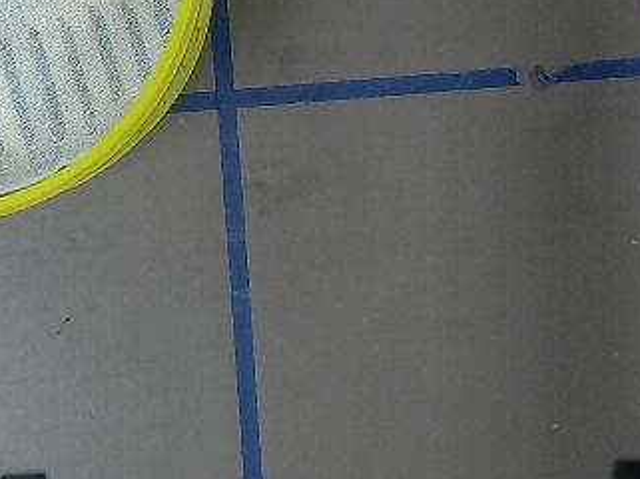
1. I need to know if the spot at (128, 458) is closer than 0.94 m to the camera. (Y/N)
Y
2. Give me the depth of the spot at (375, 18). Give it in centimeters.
47.4 cm
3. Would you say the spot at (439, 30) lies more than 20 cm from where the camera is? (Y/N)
Y
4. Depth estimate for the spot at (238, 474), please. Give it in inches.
20.1 in
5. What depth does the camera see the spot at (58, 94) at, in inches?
15.6 in
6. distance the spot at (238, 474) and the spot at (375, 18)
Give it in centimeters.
25.3 cm
